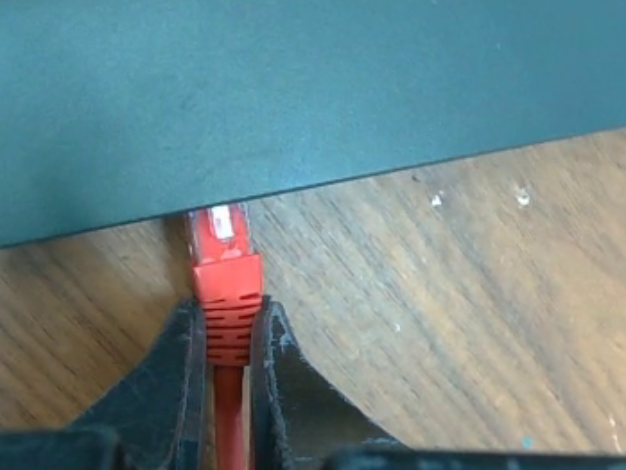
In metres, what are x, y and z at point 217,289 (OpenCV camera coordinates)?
(-0.019, 0.011, 0.136)

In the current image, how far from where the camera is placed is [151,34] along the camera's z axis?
116 millimetres

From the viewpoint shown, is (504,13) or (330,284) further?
(330,284)

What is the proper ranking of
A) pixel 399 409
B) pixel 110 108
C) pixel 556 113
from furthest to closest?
pixel 399 409
pixel 556 113
pixel 110 108

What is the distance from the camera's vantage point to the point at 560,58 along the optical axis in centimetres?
14.0

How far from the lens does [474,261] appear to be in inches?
6.70

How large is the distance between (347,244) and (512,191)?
0.04 metres

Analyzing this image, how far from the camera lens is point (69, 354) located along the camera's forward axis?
0.469ft

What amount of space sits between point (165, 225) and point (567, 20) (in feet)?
0.29

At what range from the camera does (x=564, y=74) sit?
0.462ft

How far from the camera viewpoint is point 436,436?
17.2cm

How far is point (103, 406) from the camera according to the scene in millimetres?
89

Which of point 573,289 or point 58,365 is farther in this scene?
point 573,289

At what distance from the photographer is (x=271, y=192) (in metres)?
0.13

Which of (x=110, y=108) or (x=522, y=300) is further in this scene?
(x=522, y=300)

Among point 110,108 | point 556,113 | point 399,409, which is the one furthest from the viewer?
point 399,409

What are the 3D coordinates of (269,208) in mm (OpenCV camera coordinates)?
(-10, -6, 154)

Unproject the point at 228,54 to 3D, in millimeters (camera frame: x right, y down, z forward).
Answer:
(-15, -31, 121)

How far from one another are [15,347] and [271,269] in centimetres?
5.6

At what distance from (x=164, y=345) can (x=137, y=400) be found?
2.5cm

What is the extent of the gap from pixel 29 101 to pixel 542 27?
95 millimetres

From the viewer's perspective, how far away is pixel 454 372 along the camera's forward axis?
0.17 metres
